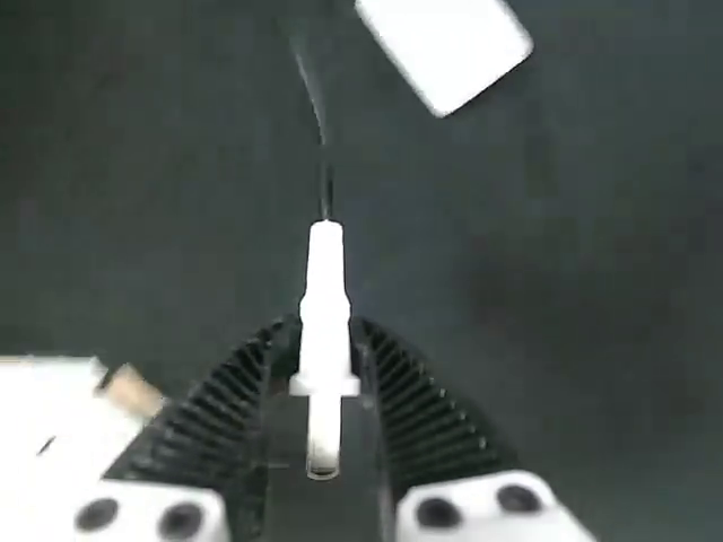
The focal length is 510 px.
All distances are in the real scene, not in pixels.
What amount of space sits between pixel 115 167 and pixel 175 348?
0.088 metres

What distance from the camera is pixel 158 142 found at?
0.671 ft

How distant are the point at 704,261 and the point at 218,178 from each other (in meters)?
0.215

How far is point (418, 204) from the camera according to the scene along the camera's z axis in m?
0.216

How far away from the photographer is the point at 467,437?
9.2 cm

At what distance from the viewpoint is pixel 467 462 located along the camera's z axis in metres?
0.087

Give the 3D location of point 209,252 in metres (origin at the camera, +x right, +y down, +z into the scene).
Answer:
(-0.064, -0.005, 0.225)

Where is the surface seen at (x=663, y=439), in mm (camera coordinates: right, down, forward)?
(164, 94, 273)

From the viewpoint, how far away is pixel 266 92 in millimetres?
197

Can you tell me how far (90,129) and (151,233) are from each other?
47 mm

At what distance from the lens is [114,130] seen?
20.2 centimetres

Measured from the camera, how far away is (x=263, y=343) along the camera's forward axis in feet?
0.387

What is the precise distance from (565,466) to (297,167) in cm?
21.6

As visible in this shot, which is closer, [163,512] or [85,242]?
[163,512]

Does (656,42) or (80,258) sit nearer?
(656,42)

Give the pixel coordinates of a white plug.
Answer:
[324,306]

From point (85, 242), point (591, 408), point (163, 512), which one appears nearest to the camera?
point (163, 512)

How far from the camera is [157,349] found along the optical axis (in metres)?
0.246
